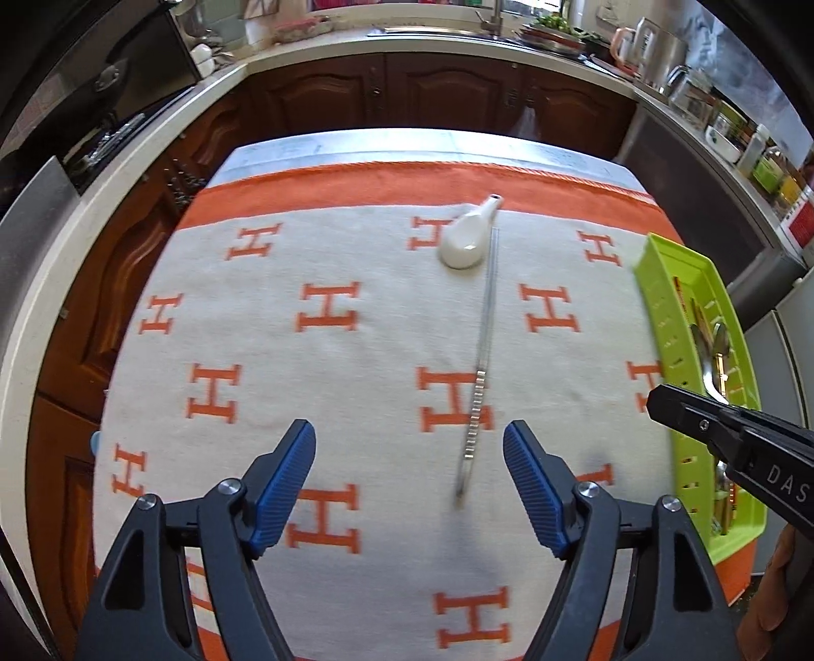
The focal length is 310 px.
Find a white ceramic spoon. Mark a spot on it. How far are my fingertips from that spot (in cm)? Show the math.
Where the fingertips would meet: pixel (405, 426), depth ≈ 13.1 cm
White ceramic spoon: pixel (466, 237), depth ≈ 24.5 cm
Ahead = object depth - fingertip depth = 24.5 - 13.1 = 11.4 cm
Right of the fingertips ≈ 5.0 cm
Down from the fingertips ≈ -12.4 cm
Straight-line distance = √(ahead² + right² + down²) = √(11.4² + 5.0² + (-12.4)²) = 17.6 cm
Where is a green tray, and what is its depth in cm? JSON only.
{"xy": [662, 285], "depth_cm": 20.8}
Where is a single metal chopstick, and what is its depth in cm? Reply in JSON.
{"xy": [478, 366], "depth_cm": 20.9}
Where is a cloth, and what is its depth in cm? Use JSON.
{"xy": [356, 331], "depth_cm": 22.1}
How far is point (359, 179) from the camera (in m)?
0.31
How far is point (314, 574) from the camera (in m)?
0.15
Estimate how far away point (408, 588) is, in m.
0.14
